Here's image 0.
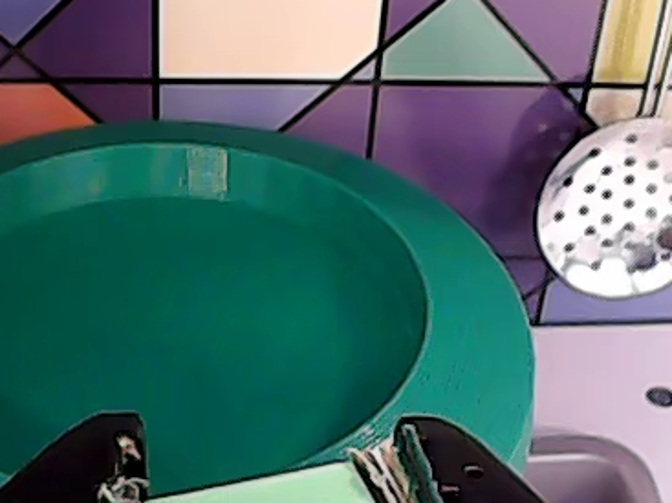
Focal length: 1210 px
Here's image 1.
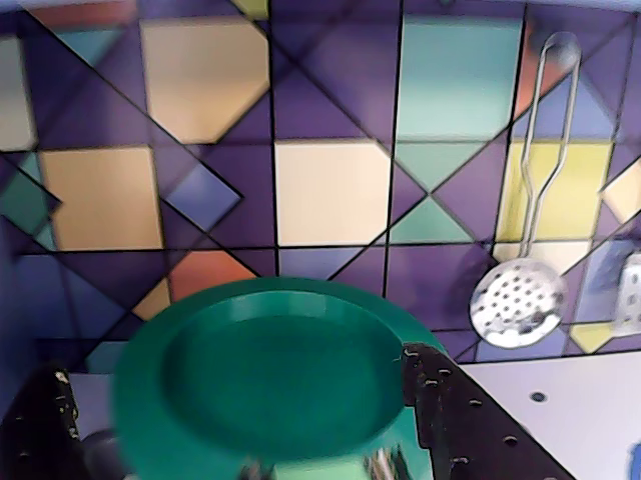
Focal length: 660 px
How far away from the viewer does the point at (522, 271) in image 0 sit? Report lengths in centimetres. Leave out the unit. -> 40.2
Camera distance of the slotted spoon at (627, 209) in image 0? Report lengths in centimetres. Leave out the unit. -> 36.7
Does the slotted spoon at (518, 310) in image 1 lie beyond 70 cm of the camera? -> no
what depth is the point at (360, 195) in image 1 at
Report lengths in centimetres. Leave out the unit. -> 36.6
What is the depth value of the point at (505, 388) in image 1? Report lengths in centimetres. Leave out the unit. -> 41.4
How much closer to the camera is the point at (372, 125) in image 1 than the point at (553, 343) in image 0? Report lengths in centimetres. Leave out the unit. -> 6.2
